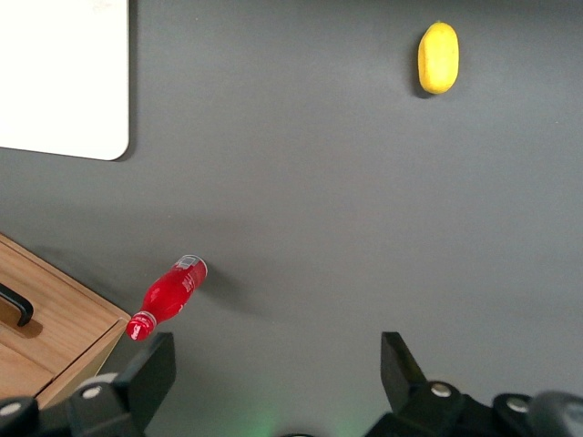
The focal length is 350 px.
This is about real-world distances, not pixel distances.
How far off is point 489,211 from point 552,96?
17.8 centimetres

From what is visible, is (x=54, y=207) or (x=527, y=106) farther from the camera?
(x=54, y=207)

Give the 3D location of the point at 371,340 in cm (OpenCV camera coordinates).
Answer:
(12.7, 20.5, 59.2)

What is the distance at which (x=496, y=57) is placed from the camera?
473 mm

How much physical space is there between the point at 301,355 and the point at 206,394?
196 millimetres

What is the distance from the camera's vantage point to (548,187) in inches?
20.22

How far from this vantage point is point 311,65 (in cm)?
48.6

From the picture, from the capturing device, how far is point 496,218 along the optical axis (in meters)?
0.529

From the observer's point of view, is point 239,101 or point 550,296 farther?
point 550,296

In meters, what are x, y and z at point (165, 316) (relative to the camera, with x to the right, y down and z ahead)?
(-0.166, 0.125, 0.446)

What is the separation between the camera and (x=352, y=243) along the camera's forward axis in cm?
55.0

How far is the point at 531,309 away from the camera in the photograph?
0.565m

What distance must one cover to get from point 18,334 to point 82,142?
0.278 metres

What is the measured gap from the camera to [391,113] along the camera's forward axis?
1.631ft

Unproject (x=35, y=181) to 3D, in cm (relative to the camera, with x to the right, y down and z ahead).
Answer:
(-41.2, -5.9, 54.9)

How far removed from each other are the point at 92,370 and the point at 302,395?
0.349m

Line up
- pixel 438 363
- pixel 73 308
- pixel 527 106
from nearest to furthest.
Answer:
pixel 527 106, pixel 73 308, pixel 438 363

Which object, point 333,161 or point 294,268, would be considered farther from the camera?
point 294,268

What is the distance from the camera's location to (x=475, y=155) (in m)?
0.507

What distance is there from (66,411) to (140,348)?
1.959 feet

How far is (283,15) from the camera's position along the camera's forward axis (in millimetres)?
472

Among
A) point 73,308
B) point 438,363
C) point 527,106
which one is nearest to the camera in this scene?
point 527,106

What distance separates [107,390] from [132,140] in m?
0.496
